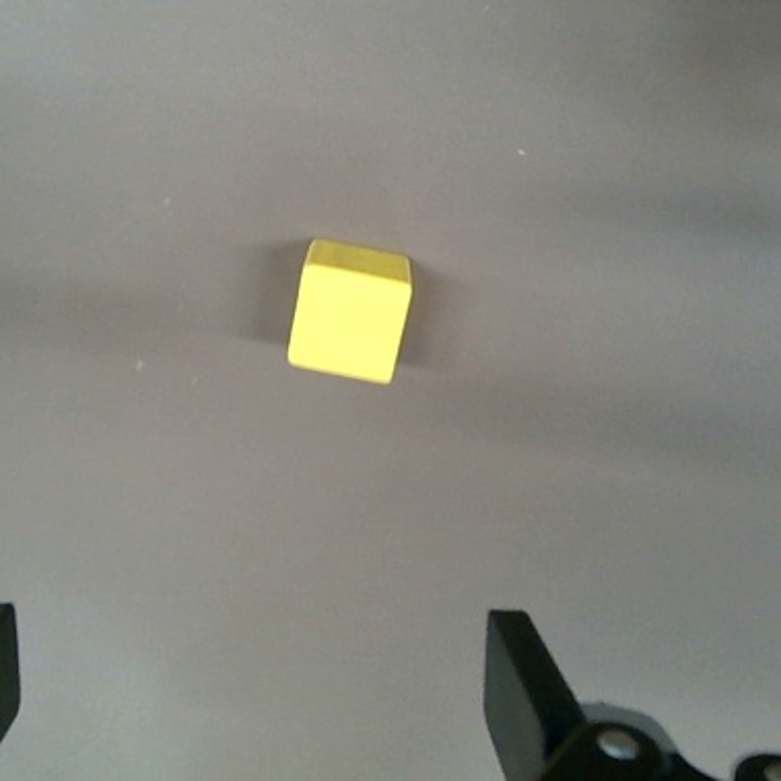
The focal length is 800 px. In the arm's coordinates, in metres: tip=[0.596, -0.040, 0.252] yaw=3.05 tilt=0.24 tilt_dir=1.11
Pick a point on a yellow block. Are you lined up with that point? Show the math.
Yellow block: at (353, 312)
Where the gripper would land: (324, 312)
Offset right in the image ≈ 0.014 m
Offset up in the image ≈ 0.001 m
Image right, in the arm's axes = (cos(yaw), sin(yaw)) = (cos(3.05), sin(3.05)) = (-0.996, 0.091)
Image up, in the arm's axes = (-sin(yaw), cos(yaw)) = (-0.091, -0.996)
Move = offset right × image right + offset up × image up = 0.014 × (-0.996, 0.091) + 0.001 × (-0.091, -0.996) = (-0.014, 0.000) m
New position = tip + move = (0.596, -0.040) + (-0.014, 0.000) = (0.582, -0.040) m
Length of the move = √((-0.014)² + 0.000²) = 0.014 m
Lined up (within 0.02 m)? 0.014 < 0.02, so yes
